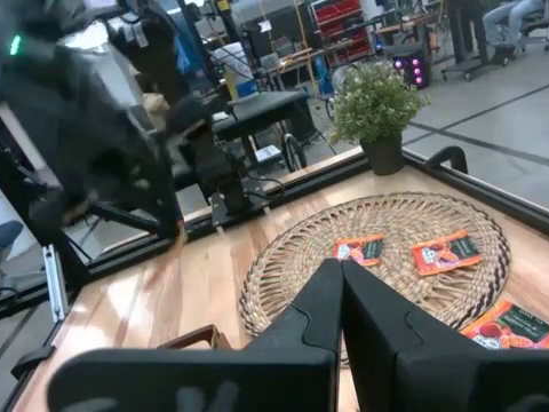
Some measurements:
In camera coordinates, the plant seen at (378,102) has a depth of 67.2 centimetres.
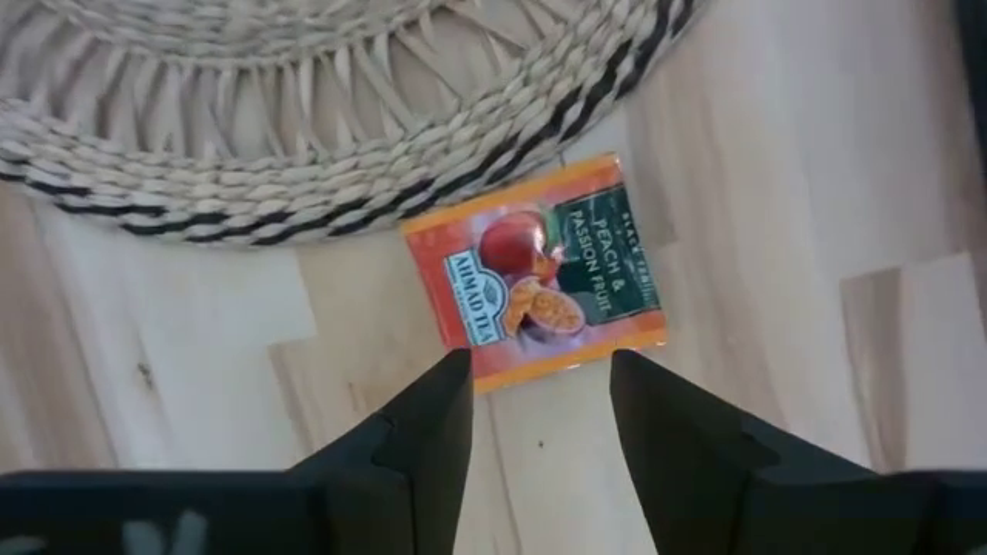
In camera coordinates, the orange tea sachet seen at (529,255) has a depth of 17.3 centimetres.
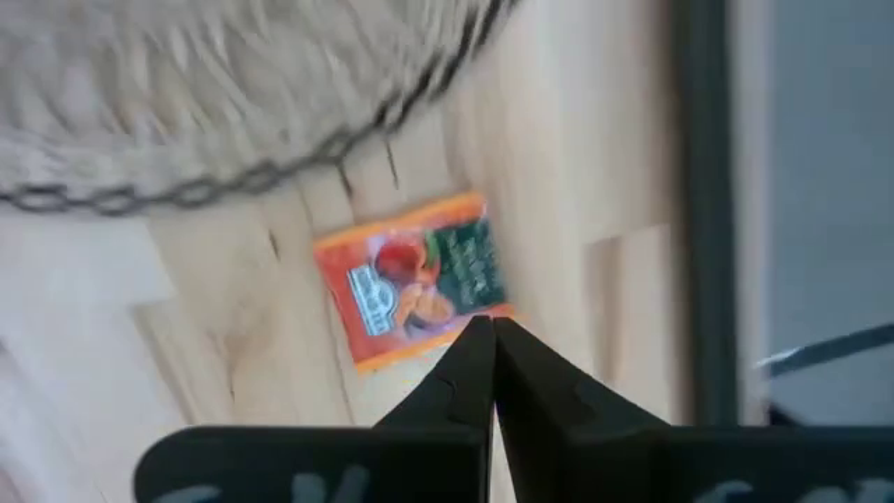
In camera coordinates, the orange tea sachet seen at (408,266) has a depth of 19.8 centimetres.
